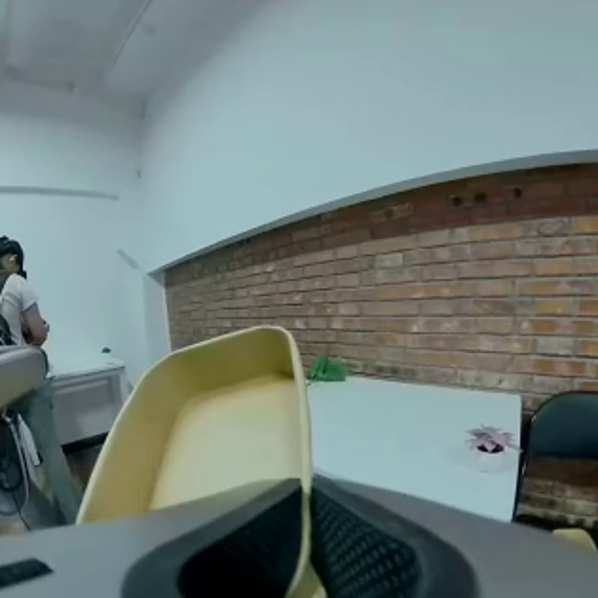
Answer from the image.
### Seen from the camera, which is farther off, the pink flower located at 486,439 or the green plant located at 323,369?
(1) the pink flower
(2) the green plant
2

